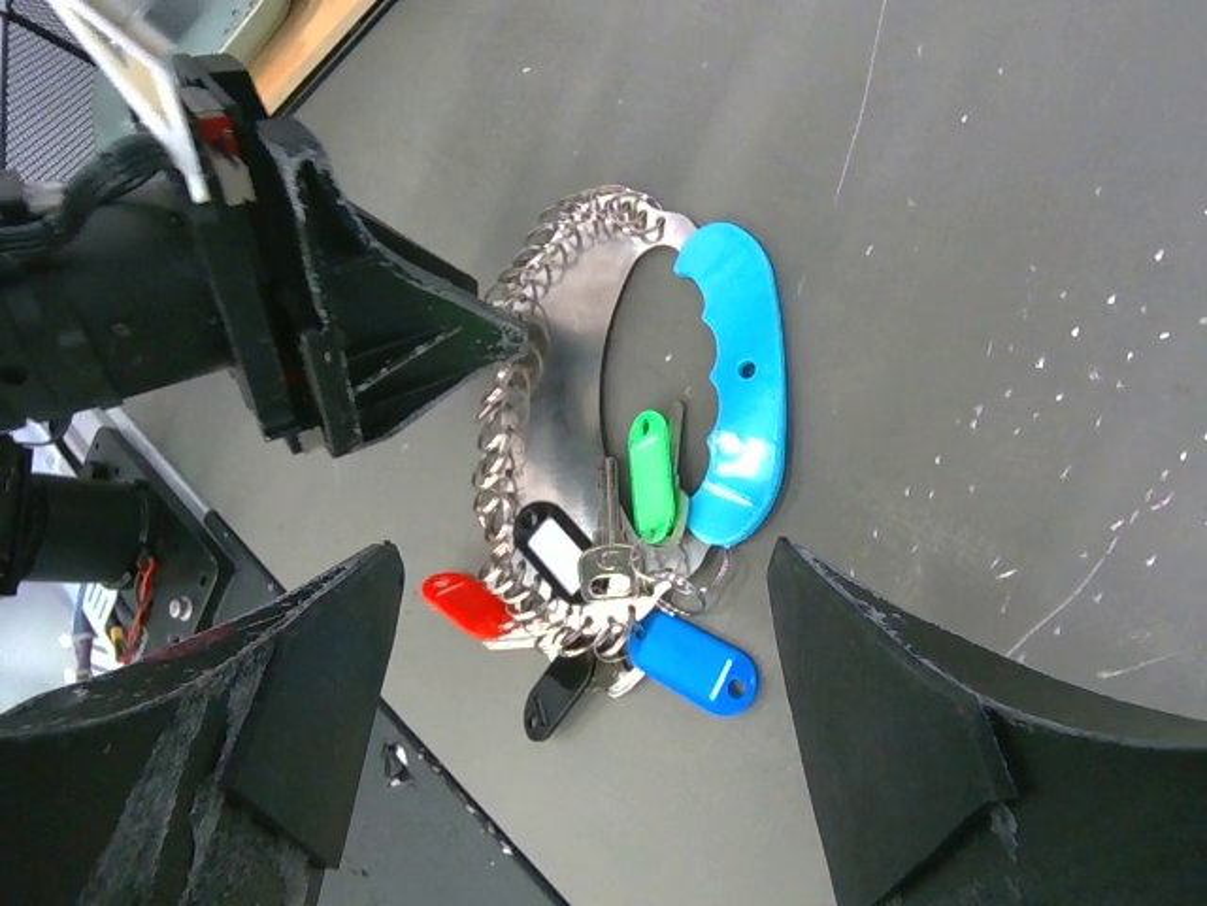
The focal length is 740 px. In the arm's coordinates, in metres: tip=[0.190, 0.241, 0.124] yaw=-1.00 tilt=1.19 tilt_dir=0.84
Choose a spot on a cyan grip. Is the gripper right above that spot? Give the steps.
Cyan grip: pixel (740, 378)
Spot straight below the gripper: (780, 590)
Error right in the image ≈ -0.007 m
Error up in the image ≈ 0.071 m
Image right, in the arm's axes = (cos(yaw), sin(yaw)) = (cos(-1.00), sin(-1.00)) = (0.540, -0.841)
Image up, in the arm's axes = (-sin(yaw), cos(yaw)) = (0.841, 0.540)
Move = error right × image right + error up × image up = -0.007 × (0.540, -0.841) + 0.071 × (0.841, 0.540) = (0.056, 0.044) m
Target = tip + move = (0.190, 0.241) + (0.056, 0.044) = (0.246, 0.285) m
Length of the move = √(0.056² + 0.044²) = 0.071 m
Lined up (within 0.02 m)? 0.071 ≥ 0.02, so no
